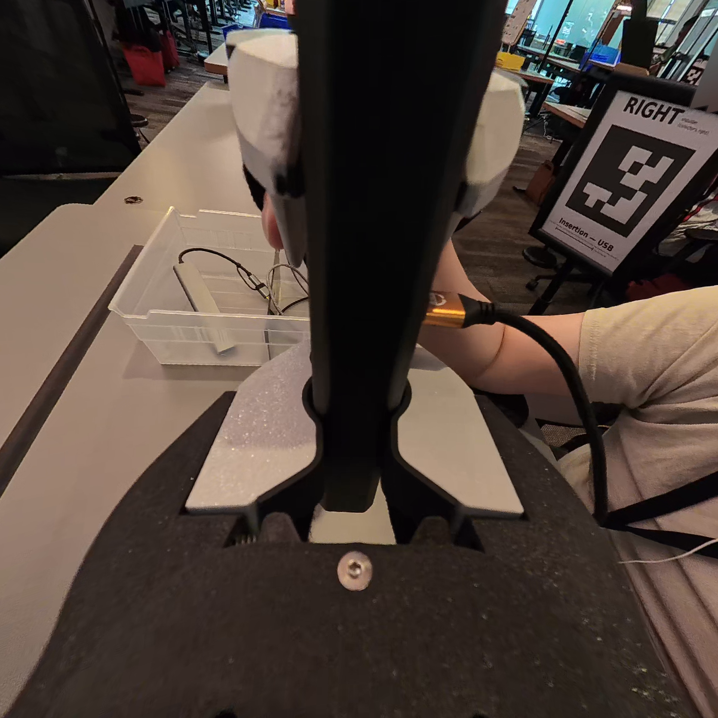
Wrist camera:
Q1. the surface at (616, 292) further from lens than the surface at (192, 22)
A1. no

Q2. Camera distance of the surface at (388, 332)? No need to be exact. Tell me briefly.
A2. About 6 centimeters from the camera.

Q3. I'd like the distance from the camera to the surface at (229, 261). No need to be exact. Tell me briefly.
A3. The camera is 48 centimeters from the surface at (229, 261).

